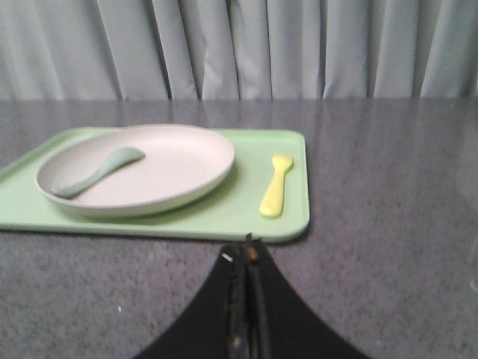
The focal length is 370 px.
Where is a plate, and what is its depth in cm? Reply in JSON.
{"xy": [188, 160], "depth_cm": 49.0}
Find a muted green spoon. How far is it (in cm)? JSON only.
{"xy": [122, 156], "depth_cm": 48.0}
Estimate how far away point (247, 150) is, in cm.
52.1
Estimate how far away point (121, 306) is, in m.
0.274
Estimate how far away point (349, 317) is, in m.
0.257
